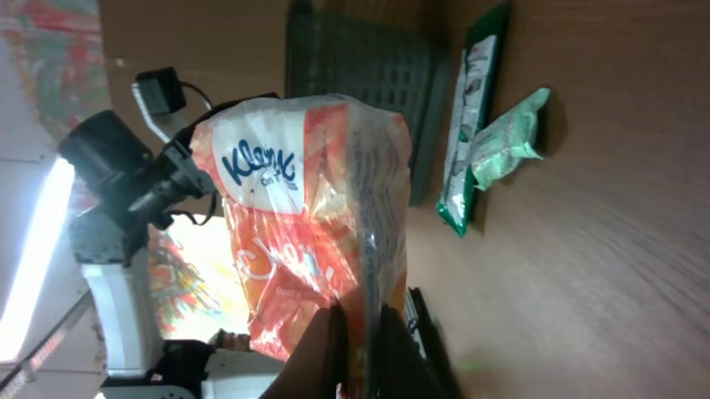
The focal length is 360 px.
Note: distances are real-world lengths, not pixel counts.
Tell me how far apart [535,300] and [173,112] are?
16.29 inches

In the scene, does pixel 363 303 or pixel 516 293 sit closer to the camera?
pixel 363 303

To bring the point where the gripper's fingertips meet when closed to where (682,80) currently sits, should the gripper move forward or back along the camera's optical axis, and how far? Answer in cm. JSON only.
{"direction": "forward", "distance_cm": 12.5}

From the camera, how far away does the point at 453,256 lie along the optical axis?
562mm

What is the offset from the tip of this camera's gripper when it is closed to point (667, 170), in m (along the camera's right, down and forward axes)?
(0.200, -0.053, 0.131)

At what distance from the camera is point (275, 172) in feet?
0.337

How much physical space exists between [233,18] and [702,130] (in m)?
0.960

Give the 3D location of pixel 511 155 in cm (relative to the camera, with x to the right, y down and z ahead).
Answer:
(16.2, -4.3, 36.3)

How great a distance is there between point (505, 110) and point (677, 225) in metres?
0.247

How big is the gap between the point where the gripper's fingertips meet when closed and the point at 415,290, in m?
0.665

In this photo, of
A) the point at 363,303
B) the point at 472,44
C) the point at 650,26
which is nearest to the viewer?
the point at 363,303

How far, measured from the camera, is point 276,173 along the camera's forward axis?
0.103 metres

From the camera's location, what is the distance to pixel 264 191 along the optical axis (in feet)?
0.351

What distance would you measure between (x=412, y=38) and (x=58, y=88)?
6.724 feet

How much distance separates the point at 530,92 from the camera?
1.249 ft

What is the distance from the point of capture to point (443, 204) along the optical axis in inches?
22.79

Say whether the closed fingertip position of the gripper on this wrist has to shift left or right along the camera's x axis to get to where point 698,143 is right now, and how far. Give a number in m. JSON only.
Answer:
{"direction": "right", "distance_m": 0.203}

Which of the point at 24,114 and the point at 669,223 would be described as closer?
the point at 669,223

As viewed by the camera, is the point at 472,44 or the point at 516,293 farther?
the point at 472,44

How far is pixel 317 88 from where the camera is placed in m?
0.610

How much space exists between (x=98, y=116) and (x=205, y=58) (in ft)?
2.028

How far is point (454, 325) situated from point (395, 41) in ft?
1.547

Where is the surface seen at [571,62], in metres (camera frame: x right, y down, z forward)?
(0.197, -0.122, 0.320)

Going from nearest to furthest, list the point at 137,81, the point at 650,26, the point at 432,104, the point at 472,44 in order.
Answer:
1. the point at 650,26
2. the point at 137,81
3. the point at 472,44
4. the point at 432,104

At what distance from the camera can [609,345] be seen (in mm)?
260

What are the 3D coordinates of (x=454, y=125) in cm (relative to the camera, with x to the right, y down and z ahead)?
(16.0, -11.4, 56.4)

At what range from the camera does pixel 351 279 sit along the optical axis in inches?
3.59
